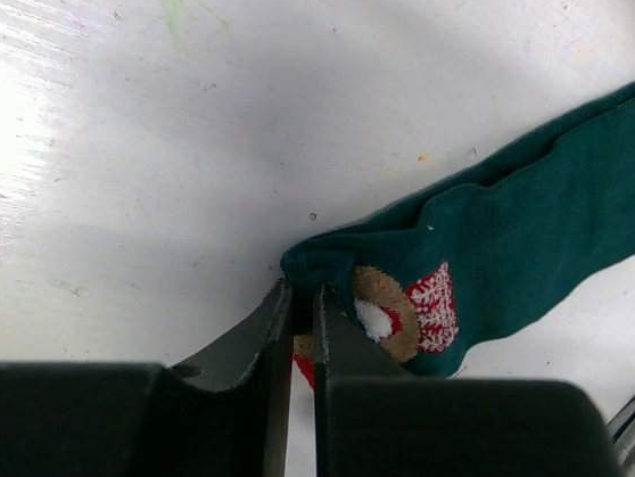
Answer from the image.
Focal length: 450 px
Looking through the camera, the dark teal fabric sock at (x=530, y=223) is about 17.2 centimetres away.
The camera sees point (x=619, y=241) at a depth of 20.2 centimetres.
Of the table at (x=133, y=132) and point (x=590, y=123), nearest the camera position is the table at (x=133, y=132).
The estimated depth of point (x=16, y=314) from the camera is 13.1 centimetres.
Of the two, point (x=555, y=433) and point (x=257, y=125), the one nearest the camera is point (x=555, y=433).
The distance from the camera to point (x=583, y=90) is 16.6 centimetres.
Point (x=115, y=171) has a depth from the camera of 12.2 centimetres.
